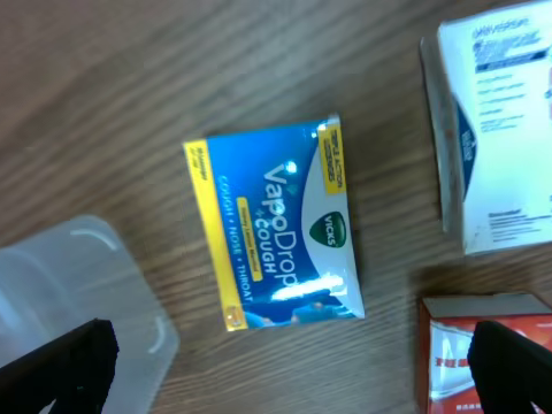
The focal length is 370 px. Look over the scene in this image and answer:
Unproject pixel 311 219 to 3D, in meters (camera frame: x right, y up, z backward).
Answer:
(0.018, -0.006, -0.191)

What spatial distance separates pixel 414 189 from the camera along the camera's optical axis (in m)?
0.213

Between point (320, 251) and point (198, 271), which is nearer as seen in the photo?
point (320, 251)

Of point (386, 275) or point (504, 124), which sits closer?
point (504, 124)

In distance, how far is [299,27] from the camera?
0.195 meters

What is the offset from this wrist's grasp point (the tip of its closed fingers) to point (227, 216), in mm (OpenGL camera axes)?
(-28, 29, -102)

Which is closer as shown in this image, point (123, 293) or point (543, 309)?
point (543, 309)

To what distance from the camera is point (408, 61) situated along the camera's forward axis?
0.636 feet

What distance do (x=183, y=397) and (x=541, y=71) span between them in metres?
0.296

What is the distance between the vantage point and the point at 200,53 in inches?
8.07

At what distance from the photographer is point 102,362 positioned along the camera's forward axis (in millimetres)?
92

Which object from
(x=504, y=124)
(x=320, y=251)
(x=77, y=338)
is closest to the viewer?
(x=77, y=338)

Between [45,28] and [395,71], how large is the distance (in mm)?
195

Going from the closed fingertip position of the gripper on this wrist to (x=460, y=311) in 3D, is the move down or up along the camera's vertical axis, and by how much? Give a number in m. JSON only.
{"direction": "down", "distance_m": 0.026}

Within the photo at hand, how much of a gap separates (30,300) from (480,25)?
31.6 centimetres

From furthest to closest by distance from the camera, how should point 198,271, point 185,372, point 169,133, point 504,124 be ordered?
point 185,372
point 198,271
point 169,133
point 504,124

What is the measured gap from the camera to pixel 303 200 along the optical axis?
189mm

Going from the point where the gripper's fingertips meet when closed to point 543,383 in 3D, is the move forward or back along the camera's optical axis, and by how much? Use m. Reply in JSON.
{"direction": "back", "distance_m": 0.029}

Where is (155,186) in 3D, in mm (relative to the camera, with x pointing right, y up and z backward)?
(-74, 12, -231)

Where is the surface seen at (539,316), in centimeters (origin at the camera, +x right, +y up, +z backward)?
(14.5, -6.0, -19.9)

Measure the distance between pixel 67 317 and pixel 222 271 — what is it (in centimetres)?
13.9

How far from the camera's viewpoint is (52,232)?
0.249m

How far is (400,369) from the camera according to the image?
25.0 cm

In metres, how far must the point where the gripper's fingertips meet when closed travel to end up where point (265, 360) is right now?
0.181

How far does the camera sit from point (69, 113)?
224mm

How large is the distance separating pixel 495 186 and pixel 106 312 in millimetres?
253

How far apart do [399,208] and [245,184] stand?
3.66 inches
